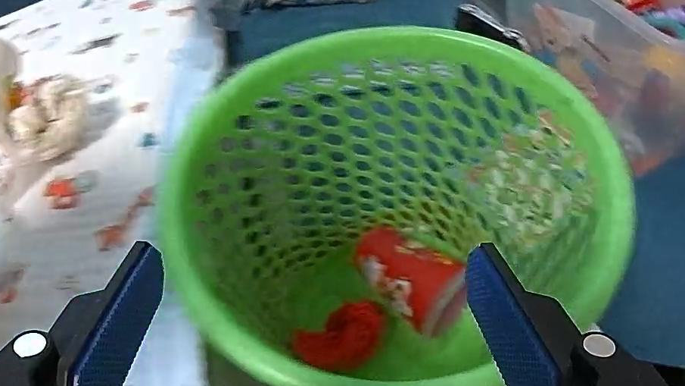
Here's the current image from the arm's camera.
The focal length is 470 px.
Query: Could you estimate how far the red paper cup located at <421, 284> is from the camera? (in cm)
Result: 37.0 centimetres
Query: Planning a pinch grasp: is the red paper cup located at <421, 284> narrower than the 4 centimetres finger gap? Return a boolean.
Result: false
